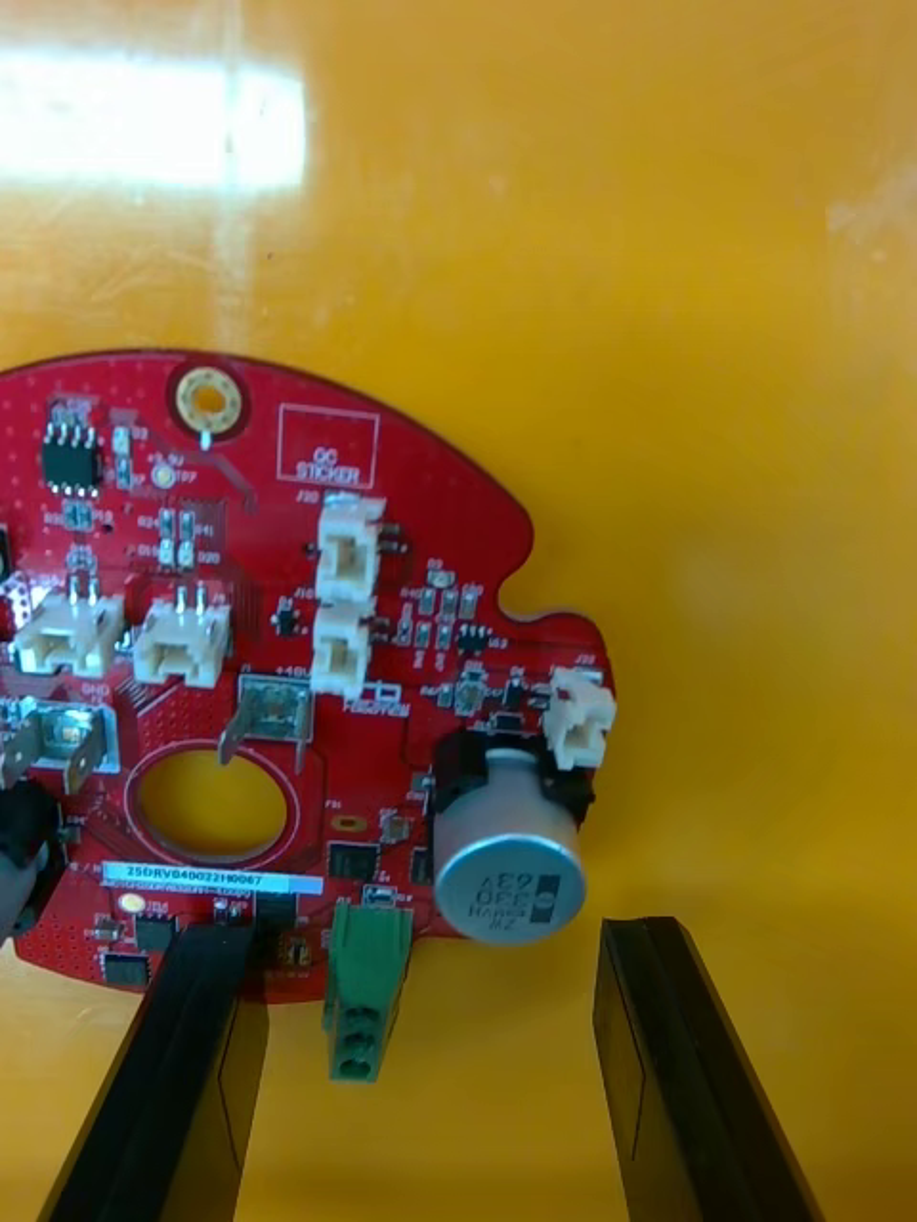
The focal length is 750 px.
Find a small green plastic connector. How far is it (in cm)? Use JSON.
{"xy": [367, 961], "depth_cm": 9.5}
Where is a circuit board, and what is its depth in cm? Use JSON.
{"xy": [191, 531], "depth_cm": 7.6}
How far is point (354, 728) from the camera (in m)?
0.088
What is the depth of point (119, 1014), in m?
0.109
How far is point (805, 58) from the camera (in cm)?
7.6
